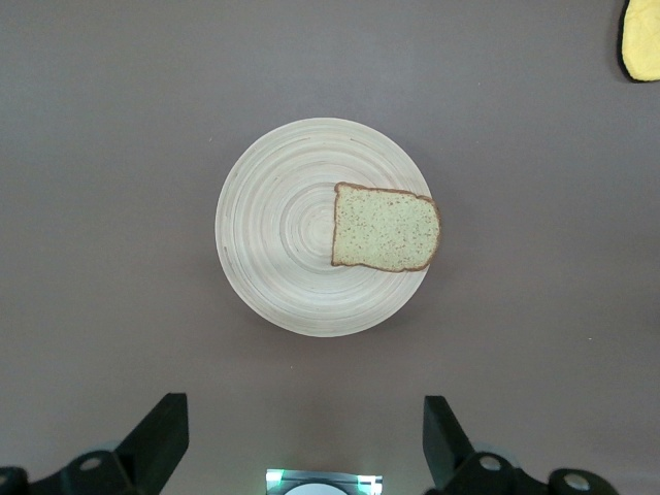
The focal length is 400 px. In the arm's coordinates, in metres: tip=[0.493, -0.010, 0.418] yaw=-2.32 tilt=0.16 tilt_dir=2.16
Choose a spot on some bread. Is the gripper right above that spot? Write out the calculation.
Bread: pixel (386, 227)
Going straight down, the gripper lands at: (336, 226)
Gap right in the image ≈ 0.066 m
Gap up in the image ≈ 0.001 m
Image right, in the arm's axes = (cos(yaw), sin(yaw)) = (cos(-2.32), sin(-2.32)) = (-0.681, -0.732)
Image up, in the arm's axes = (-sin(yaw), cos(yaw)) = (0.732, -0.681)
Move = gap right × image right + gap up × image up = 0.066 × (-0.681, -0.732) + 0.001 × (0.732, -0.681) = (-0.044, -0.049) m
New position = tip + move = (0.493, -0.010) + (-0.044, -0.049) = (0.449, -0.059) m
Distance to move = √((-0.044)² + (-0.049)²) = 0.066 m
Lined up (within 0.02 m)? 0.066 ≥ 0.02, so no
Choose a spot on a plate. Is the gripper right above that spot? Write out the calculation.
Plate: pixel (275, 203)
Going straight down, the gripper lands at: (336, 226)
Gap right in the image ≈ -0.085 m
Gap up in the image ≈ 0.031 m
Image right, in the arm's axes = (cos(yaw), sin(yaw)) = (cos(-2.32), sin(-2.32)) = (-0.681, -0.732)
Image up, in the arm's axes = (-sin(yaw), cos(yaw)) = (0.732, -0.681)
Move = gap right × image right + gap up × image up = -0.085 × (-0.681, -0.732) + 0.031 × (0.732, -0.681) = (0.081, 0.041) m
New position = tip + move = (0.493, -0.010) + (0.081, 0.041) = (0.574, 0.031) m
Distance to move = √(0.081² + 0.041²) = 0.091 m
Lined up (within 0.02 m)? 0.091 ≥ 0.02, so no
